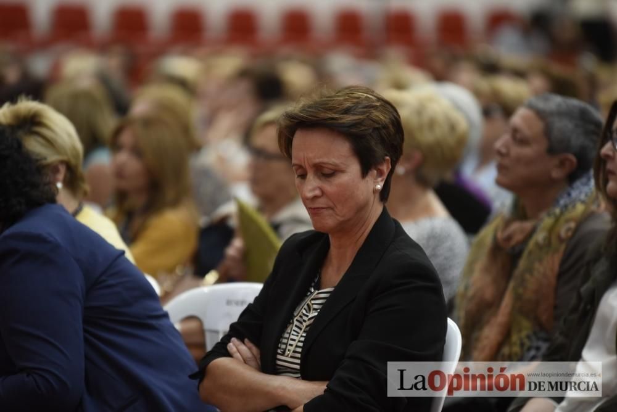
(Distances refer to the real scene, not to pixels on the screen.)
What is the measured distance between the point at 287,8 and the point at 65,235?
2510cm

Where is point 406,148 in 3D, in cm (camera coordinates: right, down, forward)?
(38, -23, 692)

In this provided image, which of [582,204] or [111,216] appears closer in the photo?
[582,204]

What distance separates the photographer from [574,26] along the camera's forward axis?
25656 millimetres

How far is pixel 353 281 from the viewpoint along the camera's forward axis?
4.14 meters

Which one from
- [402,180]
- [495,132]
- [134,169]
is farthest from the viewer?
[495,132]

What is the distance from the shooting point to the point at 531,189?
6.29 m

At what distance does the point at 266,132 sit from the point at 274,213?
373 millimetres

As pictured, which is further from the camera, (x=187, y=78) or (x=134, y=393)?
(x=187, y=78)

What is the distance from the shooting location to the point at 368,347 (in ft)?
12.6

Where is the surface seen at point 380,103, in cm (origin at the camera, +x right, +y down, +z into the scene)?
(17, -24, 419)

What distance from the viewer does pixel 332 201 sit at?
4168 millimetres

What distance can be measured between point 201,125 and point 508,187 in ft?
33.6

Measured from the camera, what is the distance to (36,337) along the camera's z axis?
417cm

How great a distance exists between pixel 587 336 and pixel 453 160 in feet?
7.18

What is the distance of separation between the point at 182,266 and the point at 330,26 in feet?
70.3

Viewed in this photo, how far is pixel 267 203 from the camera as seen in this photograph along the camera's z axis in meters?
8.03

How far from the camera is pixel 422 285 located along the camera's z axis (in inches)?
155

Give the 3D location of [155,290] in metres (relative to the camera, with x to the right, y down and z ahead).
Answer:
(-0.42, 0.23, 4.89)

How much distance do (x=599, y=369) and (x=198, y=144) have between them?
5.20 m

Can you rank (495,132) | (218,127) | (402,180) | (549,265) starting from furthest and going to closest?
1. (218,127)
2. (495,132)
3. (402,180)
4. (549,265)

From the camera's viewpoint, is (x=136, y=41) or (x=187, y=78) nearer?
(x=187, y=78)

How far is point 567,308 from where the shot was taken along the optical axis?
545 cm
